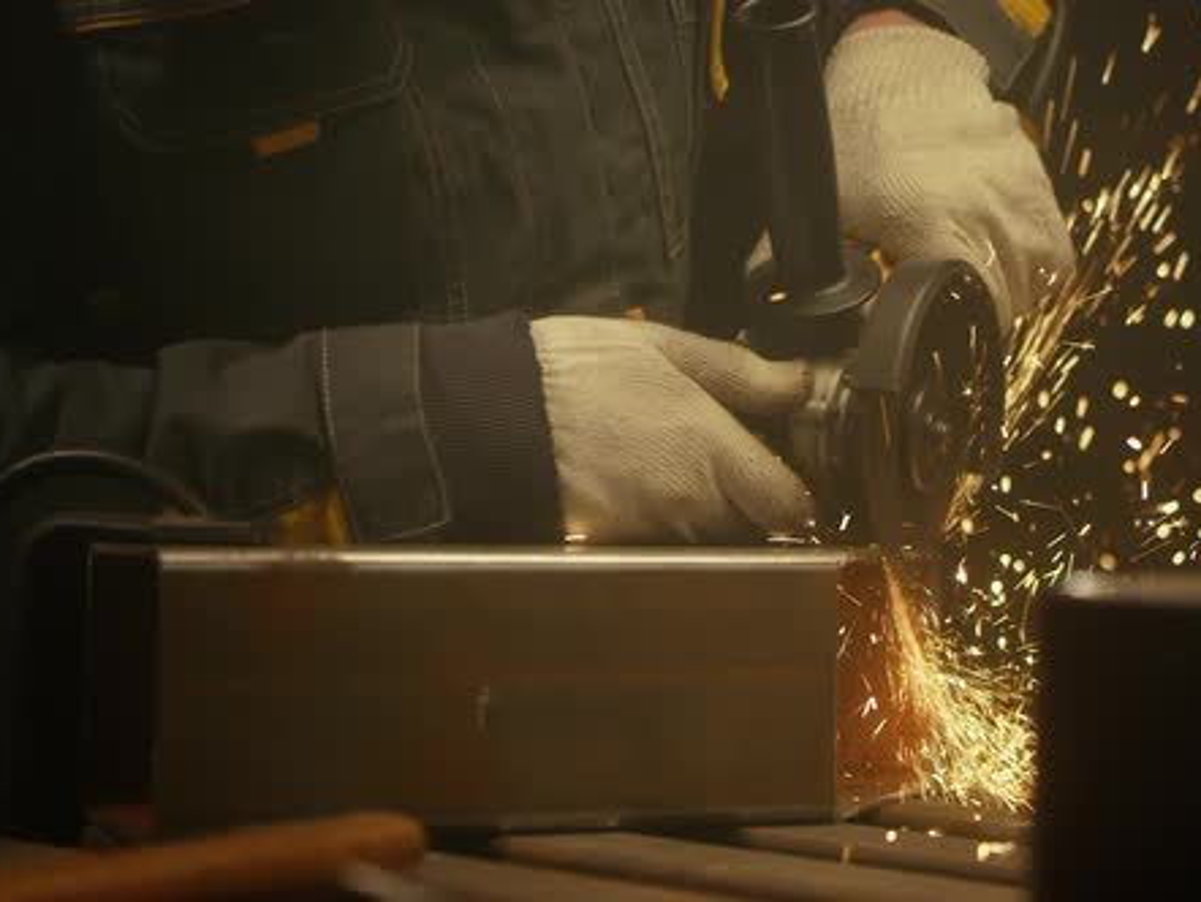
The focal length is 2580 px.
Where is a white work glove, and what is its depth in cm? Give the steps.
Pixel: (941, 164)
Edges: (846, 36), (1042, 297)
Size in the image = sqrt((1042 - 846)^2 + (297 - 36)^2) = 326 px
Physical size: about 16.6 cm
Depth = focal length * physical size / size in the image = 2580 * 16.6 / 326 = 131.4 cm
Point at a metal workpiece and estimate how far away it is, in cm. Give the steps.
Pixel: (495, 686)
Edges: (158, 686), (832, 686)
Size in the image = 832 - 158 = 674 px
Physical size: about 23.6 cm
Depth = focal length * physical size / size in the image = 2580 * 23.6 / 674 = 90.3 cm
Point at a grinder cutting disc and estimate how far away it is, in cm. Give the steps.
Pixel: (925, 400)
Edges: (900, 547), (944, 264)
Size in the image = sqrt((944 - 900)^2 + (547 - 264)^2) = 286 px
Physical size: about 11.6 cm
Depth = focal length * physical size / size in the image = 2580 * 11.6 / 286 = 104.6 cm
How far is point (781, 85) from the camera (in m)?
1.079
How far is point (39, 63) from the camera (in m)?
1.085
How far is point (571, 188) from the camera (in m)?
1.221
